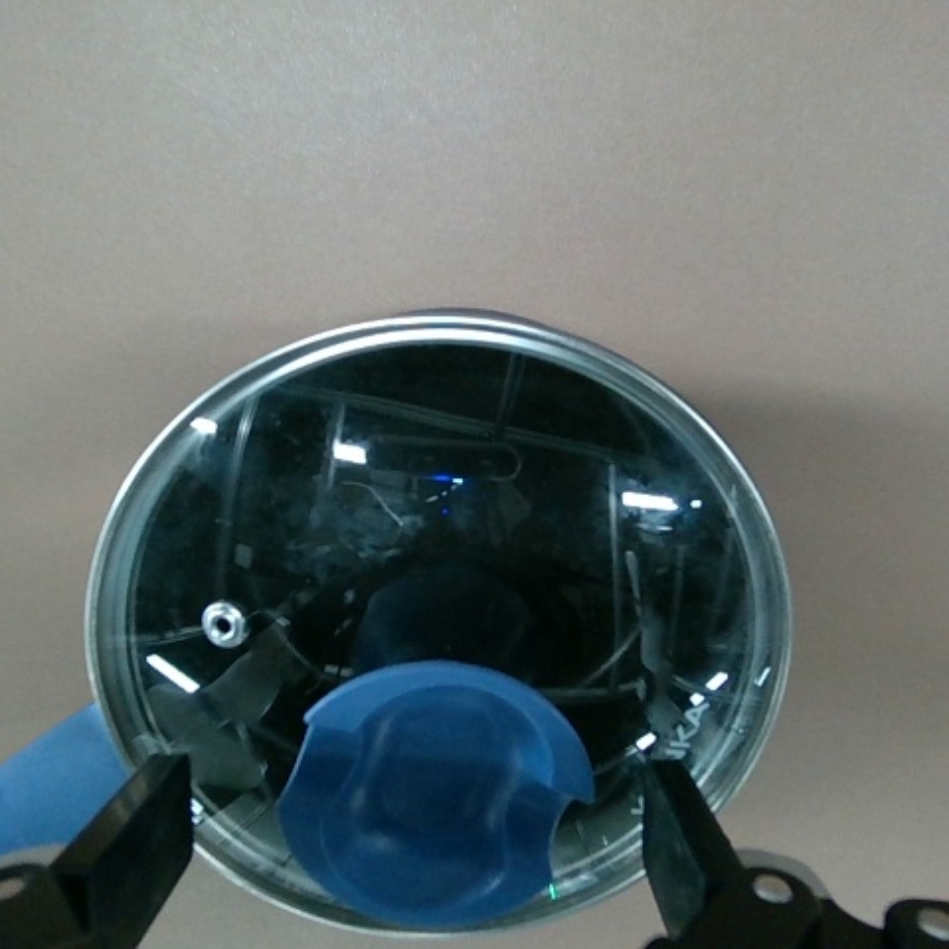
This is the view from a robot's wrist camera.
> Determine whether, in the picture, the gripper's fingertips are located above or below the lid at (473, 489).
In the picture, the gripper's fingertips are below the lid at (473, 489).
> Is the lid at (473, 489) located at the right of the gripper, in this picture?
Yep
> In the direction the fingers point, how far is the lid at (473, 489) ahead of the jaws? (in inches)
1.5 inches ahead.
